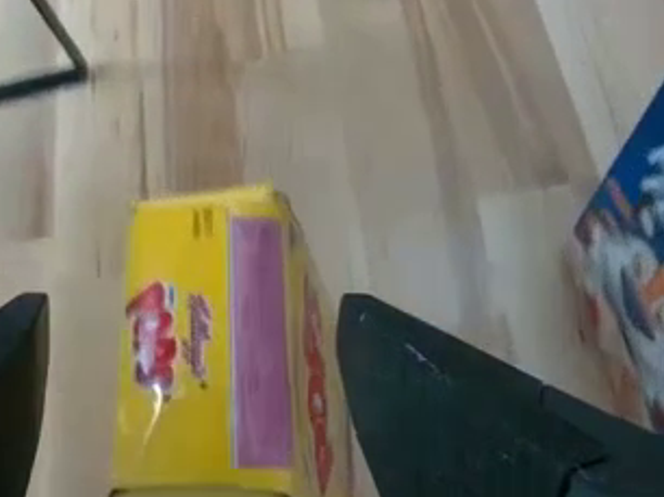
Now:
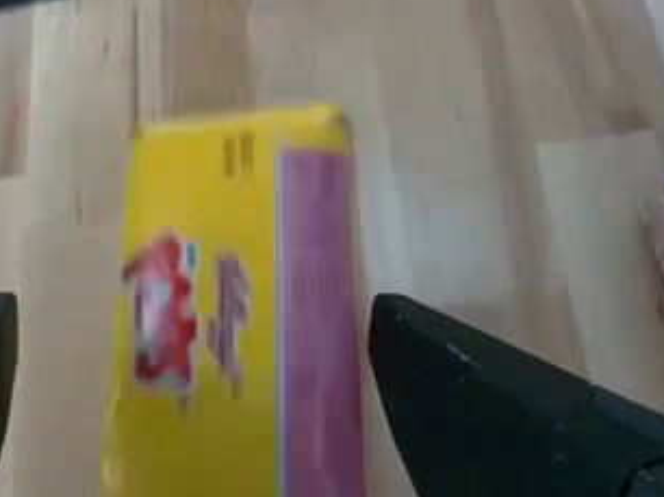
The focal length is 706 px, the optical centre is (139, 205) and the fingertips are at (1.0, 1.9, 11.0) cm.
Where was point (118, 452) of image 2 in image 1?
[124, 436]
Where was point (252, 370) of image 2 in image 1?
[214, 373]
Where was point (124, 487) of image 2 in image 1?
[129, 461]
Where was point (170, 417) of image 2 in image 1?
[158, 409]
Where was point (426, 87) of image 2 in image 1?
[384, 151]
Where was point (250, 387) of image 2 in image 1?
[213, 385]
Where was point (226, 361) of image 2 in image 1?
[196, 368]
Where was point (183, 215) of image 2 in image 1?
[165, 267]
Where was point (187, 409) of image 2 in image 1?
[170, 402]
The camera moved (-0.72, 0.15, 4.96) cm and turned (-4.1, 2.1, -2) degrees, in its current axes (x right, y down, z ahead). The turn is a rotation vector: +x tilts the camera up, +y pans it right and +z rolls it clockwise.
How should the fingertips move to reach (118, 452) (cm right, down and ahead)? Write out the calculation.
Same point in image 1: (124, 436)
Lens distortion: small
With the camera's turn undone = (124, 436) rotated by (4.1, -2.1, 2) degrees = (92, 380)
Disparity in y = 380 - 452 = -72 px
Pixels from centre = 380 - 205 = 175 px
Depth = (focal length * move down - pixels from centre * move ahead) / disparity = (706 * 0.15 - 175 * 4.96) / (-72) = (105.9 - 868) / (-72) = -762.1 / (-72) = 10.6 cm
Right of the camera = (x - centre x) * depth / focal length = (118 - 139) * 10.6 / 706 = -0.3 cm
Down from the camera = (y - centre y) * depth / focal length = (452 - 205) * 10.6 / 706 = 3.7 cm
From the fingertips = (right, down, depth) - fingertips = (-0.3, 3.7, 10.6) - (1.0, 1.9, 11.0) = (-1.3, 1.8, -0.4) cm
Would the fingertips close on that exact spot? maybe
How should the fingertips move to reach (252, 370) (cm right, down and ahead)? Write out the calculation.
Same point in image 1: (214, 373)
Lens distortion: small
With the camera's turn undone = (214, 373) rotated by (4.1, -2.1, 2) degrees = (182, 322)
Disparity in x = 182 - 252 = -70 px
Pixels from centre = 182 - 139 = 43 px
Depth = (focal length * move right - pixels from centre * move ahead) / disparity = (706 * (-0.72) - 43 * 4.96) / (-70) = (-508.32 - 213.28) / (-70) = -721.6 / (-70) = 10.3 cm
Right of the camera = (x - centre x) * depth / focal length = (252 - 139) * 10.3 / 706 = 1.6 cm
Down from the camera = (y - centre y) * depth / focal length = (370 - 205) * 10.3 / 706 = 2.4 cm
From the fingertips = (right, down, depth) - fingertips = (1.6, 2.4, 10.3) - (1.0, 1.9, 11.0) = (0.6, 0.5, -0.7) cm
Would the fingertips close on that exact spot? yes
